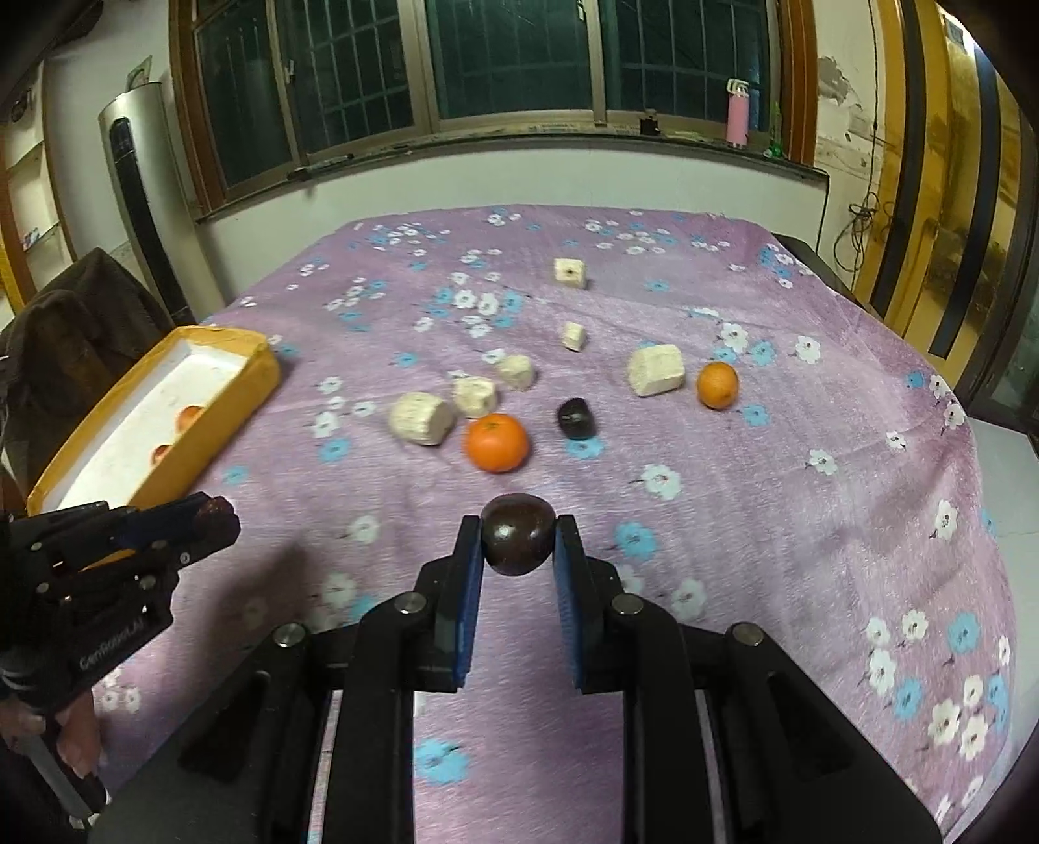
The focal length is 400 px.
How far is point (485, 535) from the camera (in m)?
0.107
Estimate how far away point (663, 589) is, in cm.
16.4
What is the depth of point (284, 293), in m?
0.466
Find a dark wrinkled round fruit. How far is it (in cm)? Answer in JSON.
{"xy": [577, 419], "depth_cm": 22.6}
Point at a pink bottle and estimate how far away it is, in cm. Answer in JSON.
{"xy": [737, 122], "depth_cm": 75.8}
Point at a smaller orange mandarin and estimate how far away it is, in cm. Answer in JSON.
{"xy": [717, 384], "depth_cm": 22.7}
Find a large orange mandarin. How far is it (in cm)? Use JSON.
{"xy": [496, 442], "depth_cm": 20.9}
